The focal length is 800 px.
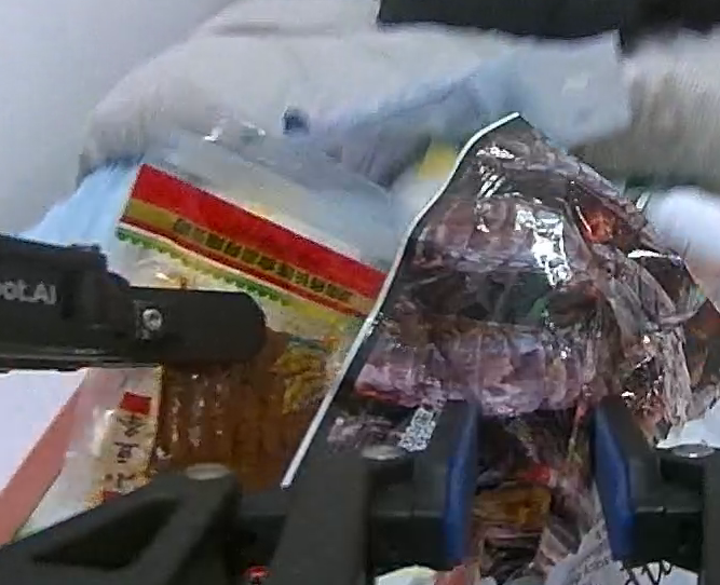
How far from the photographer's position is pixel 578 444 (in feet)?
0.453

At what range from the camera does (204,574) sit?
8.0 cm

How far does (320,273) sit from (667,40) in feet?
2.080

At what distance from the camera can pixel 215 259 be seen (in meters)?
0.217

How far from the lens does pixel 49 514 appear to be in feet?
1.798

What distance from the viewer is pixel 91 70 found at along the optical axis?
1.570 meters

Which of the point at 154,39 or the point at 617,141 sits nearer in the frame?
the point at 617,141

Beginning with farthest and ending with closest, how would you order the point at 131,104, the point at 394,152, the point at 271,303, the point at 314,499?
the point at 131,104 > the point at 394,152 > the point at 271,303 > the point at 314,499

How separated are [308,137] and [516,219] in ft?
1.533

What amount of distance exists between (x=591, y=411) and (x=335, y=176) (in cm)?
51.2

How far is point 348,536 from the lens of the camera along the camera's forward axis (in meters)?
0.078

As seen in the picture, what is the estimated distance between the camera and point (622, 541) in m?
0.094

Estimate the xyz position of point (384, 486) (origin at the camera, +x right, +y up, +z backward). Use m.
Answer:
(0.002, -0.023, -0.095)

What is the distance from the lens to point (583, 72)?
1.805ft

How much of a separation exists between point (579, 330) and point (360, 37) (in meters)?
0.832

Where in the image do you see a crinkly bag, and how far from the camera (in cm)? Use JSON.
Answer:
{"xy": [549, 272], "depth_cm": 15.2}

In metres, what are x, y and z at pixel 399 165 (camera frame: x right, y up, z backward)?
(0.031, 0.100, -0.629)
